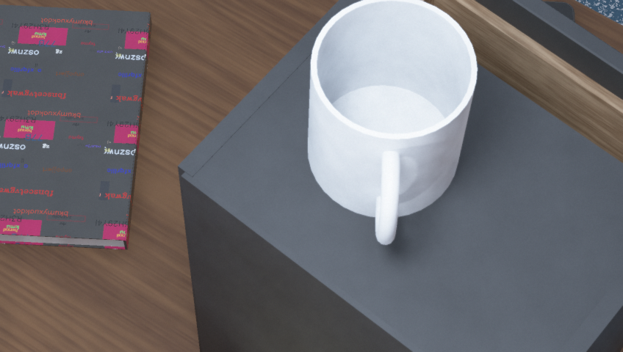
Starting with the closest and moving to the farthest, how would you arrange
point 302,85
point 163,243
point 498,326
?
point 498,326 → point 302,85 → point 163,243

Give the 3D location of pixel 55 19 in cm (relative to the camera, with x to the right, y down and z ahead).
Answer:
(-21.4, -13.1, 133.9)

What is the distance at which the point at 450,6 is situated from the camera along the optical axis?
1.05m

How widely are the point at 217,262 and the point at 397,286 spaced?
0.15m

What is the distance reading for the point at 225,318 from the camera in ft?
3.57

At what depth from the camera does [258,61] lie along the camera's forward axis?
134.6 centimetres

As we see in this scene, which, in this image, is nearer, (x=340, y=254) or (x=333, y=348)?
(x=340, y=254)

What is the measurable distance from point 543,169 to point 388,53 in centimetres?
11.4

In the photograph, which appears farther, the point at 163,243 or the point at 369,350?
the point at 163,243

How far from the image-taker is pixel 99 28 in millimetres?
1335

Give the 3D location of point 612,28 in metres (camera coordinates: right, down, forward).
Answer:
(0.257, -0.127, 1.368)

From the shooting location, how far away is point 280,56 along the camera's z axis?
1.35 m

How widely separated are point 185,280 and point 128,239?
0.187 ft

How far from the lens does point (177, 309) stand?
1.24 meters

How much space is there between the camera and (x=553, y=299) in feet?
2.96

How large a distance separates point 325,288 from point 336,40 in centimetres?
14.1

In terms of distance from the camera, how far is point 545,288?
90.6cm
